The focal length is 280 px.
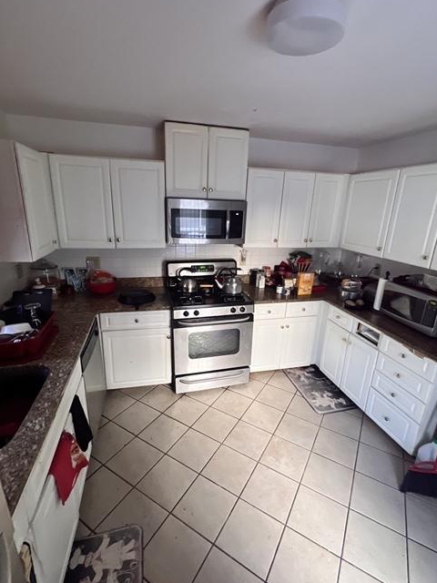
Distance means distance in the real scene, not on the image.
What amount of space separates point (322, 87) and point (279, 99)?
0.30 m

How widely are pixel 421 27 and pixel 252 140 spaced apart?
194 centimetres

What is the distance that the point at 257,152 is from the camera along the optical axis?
2.94 metres

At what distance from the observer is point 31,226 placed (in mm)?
1869

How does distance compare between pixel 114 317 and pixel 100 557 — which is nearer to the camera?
pixel 100 557

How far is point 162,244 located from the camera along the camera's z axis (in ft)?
8.51

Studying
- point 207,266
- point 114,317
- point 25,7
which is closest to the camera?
point 25,7

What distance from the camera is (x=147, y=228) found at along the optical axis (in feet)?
8.33

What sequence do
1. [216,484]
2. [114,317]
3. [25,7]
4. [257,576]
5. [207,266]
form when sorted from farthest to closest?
[207,266] → [114,317] → [216,484] → [257,576] → [25,7]

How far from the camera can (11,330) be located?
156 centimetres

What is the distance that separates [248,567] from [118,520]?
74 cm

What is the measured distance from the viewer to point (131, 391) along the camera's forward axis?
2653 mm

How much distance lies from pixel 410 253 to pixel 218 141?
71.9 inches

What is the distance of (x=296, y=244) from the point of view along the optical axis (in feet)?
9.67

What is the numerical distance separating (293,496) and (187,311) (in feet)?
4.91

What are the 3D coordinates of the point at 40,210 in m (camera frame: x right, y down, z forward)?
(-1.29, -0.58, 2.05)

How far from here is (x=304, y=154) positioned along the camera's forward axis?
121 inches

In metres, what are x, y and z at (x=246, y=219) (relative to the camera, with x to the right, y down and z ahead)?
(0.27, -0.68, 2.72)

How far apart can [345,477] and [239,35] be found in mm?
2524

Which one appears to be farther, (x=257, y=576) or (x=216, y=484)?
(x=216, y=484)

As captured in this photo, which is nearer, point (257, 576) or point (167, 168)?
point (257, 576)

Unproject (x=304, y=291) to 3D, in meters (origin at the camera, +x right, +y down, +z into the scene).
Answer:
(0.87, 0.00, 2.84)

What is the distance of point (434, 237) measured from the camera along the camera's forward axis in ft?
6.71
